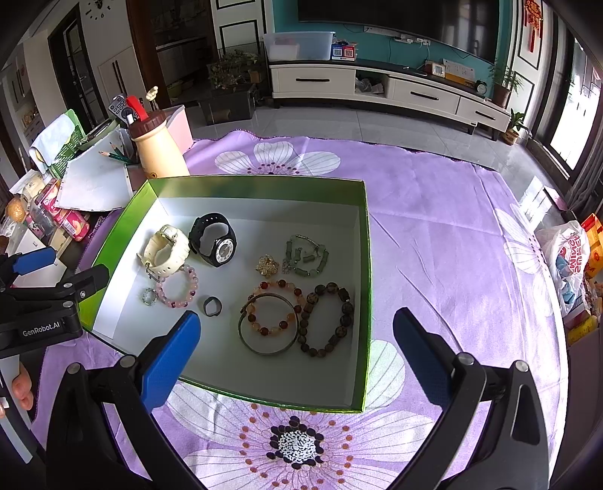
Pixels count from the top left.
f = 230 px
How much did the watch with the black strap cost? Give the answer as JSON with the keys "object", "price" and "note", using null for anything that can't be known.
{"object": "watch with the black strap", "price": null, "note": "The photo doesn't show what the watch cost."}

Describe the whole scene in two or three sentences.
An open box with a green rim and a pale inside sits on a purple, flower-patterned tablecloth, holding watches, bracelets and other small jewellery. Dark gripper arms with blue parts reach in from the edges of the view. Behind the table is a living room with a large television, a long white cabinet and some potted plants.

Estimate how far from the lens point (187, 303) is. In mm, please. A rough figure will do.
226

